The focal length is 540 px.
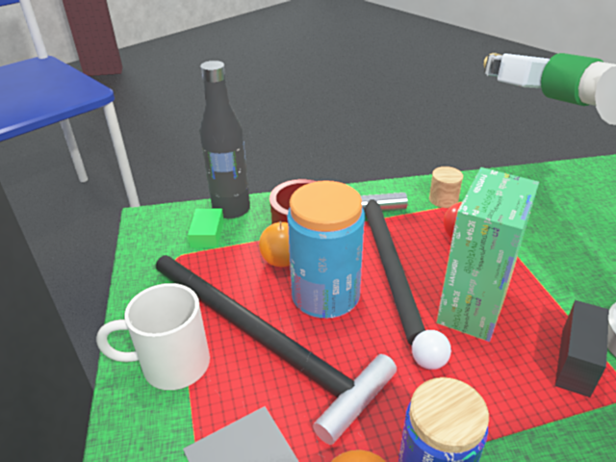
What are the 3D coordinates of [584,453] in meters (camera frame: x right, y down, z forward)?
(0.276, 0.222, 0.527)

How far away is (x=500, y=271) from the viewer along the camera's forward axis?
0.57 metres

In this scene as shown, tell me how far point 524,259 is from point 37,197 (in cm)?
174.0

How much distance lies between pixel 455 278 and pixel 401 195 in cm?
25.1

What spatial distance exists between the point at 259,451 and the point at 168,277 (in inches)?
10.83

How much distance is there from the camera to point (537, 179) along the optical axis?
91.2cm

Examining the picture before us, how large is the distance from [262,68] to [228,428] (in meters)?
2.52

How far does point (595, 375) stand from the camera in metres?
0.55

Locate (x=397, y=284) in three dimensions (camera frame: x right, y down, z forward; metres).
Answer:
(0.114, 0.068, 0.683)

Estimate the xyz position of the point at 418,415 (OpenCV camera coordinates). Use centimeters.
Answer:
(9.0, 15.1, 43.9)

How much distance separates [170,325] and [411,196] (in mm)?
439

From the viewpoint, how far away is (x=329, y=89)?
2.63m

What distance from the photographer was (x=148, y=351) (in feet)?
1.84

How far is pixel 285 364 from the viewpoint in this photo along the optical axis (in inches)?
24.46

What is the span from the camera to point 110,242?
5.747ft

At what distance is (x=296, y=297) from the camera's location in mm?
672

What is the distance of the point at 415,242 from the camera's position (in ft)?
2.58

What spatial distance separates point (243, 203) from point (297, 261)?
0.24 metres
